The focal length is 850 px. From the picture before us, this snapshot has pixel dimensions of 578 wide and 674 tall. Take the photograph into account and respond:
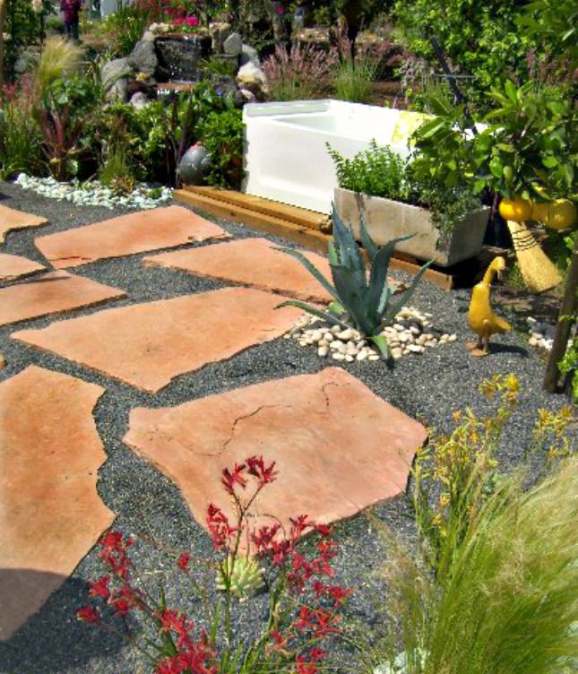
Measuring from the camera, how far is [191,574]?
8.00ft

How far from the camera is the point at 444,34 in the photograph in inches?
228

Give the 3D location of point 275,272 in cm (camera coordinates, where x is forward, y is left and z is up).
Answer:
(478, 8, 37)

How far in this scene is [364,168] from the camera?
5078mm

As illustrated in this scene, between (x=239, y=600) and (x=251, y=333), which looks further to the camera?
(x=251, y=333)

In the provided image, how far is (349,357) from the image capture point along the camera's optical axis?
12.6ft

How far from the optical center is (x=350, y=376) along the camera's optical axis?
3.64 meters

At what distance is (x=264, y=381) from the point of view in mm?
3598

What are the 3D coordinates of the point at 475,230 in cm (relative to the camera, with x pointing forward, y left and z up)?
(485, -107, 61)

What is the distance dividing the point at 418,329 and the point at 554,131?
1173 millimetres

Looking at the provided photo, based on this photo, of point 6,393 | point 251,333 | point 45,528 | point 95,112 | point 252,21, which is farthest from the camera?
point 252,21

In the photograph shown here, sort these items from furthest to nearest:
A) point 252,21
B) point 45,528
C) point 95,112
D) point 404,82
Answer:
point 252,21 → point 404,82 → point 95,112 → point 45,528

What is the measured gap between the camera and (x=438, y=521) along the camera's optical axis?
234 centimetres

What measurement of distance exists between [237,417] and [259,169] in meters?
3.26

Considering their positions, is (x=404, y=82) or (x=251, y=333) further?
(x=404, y=82)

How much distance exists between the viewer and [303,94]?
922cm

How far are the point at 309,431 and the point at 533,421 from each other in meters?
0.91

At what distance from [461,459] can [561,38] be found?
180 cm

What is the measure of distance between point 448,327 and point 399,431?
113 cm

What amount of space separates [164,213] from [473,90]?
2243 mm

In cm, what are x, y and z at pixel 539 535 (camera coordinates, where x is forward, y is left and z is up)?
(170, -50, -40)

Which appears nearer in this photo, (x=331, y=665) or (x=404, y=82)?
(x=331, y=665)

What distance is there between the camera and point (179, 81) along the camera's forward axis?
434 inches
